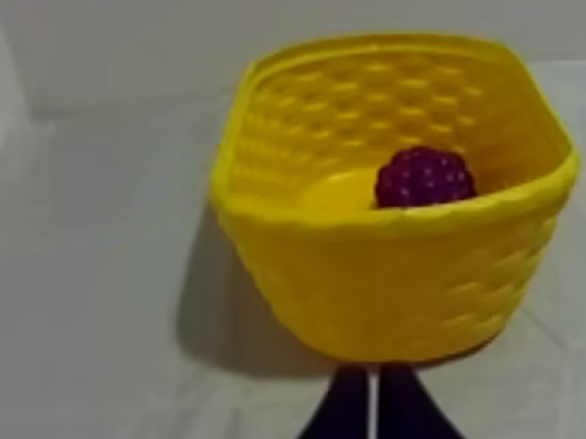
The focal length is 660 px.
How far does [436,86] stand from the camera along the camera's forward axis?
0.487m

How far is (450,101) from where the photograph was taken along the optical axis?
19.22 inches

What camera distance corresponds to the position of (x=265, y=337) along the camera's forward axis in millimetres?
401

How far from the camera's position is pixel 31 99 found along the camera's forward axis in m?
0.710

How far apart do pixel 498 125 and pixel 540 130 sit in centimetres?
8.0

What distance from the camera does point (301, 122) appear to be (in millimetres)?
497

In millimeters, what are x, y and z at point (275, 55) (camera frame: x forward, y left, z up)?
(465, 13, 117)

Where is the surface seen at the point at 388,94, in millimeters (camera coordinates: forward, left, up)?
(499, -73, 96)

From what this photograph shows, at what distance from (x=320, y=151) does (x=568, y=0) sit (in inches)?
13.50

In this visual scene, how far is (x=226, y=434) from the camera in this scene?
0.344m

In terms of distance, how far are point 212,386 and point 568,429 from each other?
0.200m

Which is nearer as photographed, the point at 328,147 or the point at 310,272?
the point at 310,272

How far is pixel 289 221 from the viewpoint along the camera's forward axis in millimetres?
298

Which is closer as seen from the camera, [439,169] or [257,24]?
[439,169]

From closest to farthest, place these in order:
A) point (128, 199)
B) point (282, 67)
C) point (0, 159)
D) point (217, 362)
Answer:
point (217, 362) < point (282, 67) < point (128, 199) < point (0, 159)

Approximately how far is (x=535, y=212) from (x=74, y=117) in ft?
1.837

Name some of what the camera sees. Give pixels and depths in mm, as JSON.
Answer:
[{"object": "grapes", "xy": [426, 175], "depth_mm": 424}]

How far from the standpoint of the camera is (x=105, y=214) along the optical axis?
541 millimetres
